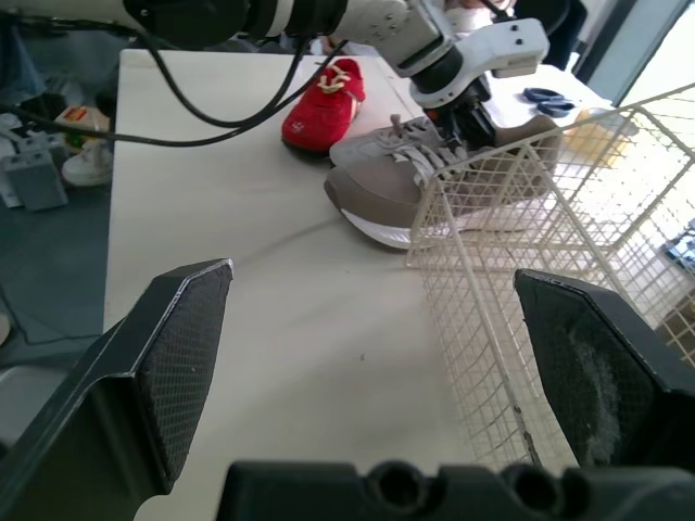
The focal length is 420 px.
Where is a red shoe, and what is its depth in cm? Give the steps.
Position in the image: (317, 124)
Edges: (306, 92), (349, 124)
Size in pixels = √((349 - 306)² + (124 - 92)²) = 54 px
Physical size ≈ 6.2 cm
Depth = focal length × physical size / size in pixels = 420 × 6.2 / 54 = 48.2 cm
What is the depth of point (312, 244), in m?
0.385
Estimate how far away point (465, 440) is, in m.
0.278
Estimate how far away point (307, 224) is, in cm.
40.3
